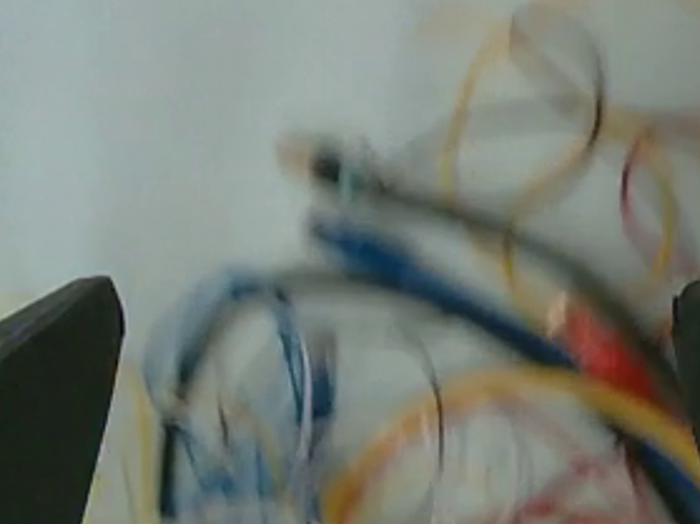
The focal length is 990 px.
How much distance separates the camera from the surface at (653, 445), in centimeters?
32.8 centimeters

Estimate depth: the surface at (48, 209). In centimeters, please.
50.4 centimeters

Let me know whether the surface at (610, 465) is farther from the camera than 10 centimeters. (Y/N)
Y

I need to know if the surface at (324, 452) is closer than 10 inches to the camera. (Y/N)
N

